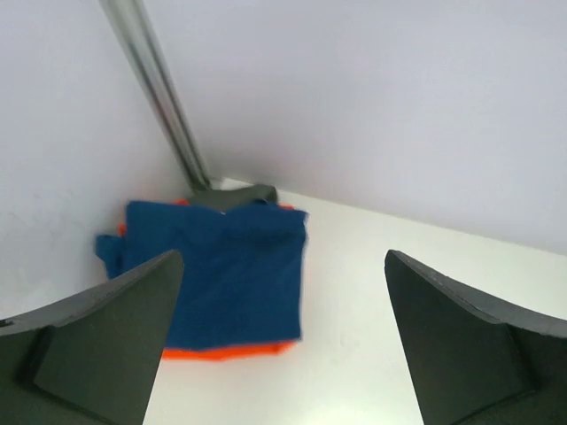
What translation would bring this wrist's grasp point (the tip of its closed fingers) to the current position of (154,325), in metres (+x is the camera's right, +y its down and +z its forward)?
(-0.041, 0.020, -0.029)

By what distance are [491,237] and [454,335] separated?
561mm

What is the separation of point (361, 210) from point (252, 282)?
246mm

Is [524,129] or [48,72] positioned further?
[524,129]

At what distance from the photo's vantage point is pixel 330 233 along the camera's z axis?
0.575 m

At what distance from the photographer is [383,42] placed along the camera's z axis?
31.6 cm

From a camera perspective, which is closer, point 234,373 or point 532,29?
point 532,29

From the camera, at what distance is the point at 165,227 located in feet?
1.443

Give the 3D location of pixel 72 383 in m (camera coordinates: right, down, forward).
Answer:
(-0.045, 0.036, 0.076)

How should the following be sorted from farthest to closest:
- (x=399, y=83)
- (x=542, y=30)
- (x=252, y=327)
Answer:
(x=252, y=327), (x=399, y=83), (x=542, y=30)

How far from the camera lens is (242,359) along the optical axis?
49.6 centimetres

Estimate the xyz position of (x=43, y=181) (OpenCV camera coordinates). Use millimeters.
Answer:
(-220, -36, 330)

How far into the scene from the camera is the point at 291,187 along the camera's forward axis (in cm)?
60.5

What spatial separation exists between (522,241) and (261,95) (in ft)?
1.541

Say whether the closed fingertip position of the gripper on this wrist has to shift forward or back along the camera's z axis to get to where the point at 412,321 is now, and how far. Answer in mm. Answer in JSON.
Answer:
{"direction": "back", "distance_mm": 31}

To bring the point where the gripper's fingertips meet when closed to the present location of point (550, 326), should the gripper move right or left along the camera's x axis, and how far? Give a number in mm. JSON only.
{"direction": "right", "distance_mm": 58}

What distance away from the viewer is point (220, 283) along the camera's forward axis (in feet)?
1.478

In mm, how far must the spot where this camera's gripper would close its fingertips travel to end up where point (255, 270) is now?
313

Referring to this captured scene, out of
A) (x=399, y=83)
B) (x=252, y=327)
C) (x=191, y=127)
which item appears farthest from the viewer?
(x=191, y=127)

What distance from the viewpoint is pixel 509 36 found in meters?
0.278

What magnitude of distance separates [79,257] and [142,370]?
350 mm

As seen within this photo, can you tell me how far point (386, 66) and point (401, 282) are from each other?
0.279m

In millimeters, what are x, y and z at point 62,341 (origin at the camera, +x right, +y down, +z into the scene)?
(-45, 26, 73)

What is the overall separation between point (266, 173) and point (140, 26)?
28.5 cm

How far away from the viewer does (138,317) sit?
0.356 feet

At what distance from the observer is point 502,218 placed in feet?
1.666

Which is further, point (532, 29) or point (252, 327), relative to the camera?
point (252, 327)
